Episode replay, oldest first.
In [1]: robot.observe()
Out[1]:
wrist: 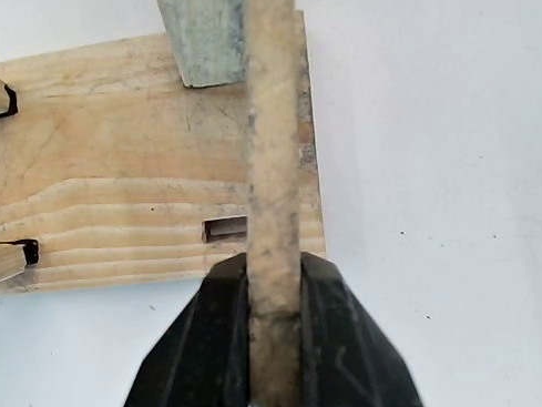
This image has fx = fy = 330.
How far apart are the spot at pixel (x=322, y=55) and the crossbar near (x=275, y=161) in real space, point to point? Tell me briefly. Roughly 154 millimeters.
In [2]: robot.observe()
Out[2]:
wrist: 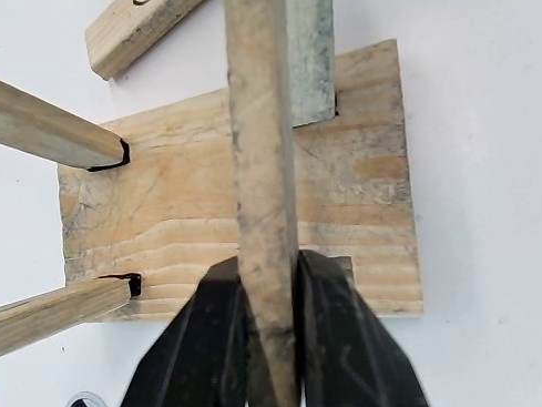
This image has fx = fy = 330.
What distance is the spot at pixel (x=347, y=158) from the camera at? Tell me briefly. Estimated at 153 millimeters.
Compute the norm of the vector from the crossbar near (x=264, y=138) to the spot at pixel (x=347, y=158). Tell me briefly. I'd say 86 millimeters.
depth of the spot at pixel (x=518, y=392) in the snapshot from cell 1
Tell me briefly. Looks like 191 millimeters.
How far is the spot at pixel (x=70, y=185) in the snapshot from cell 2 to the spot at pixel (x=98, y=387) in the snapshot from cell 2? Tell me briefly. Straight line: 157 millimeters.
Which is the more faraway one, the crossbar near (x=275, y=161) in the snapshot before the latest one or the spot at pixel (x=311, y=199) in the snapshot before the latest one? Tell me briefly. I think the spot at pixel (x=311, y=199) in the snapshot before the latest one.
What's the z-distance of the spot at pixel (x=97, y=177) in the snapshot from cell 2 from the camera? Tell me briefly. Close to 207 millimeters.
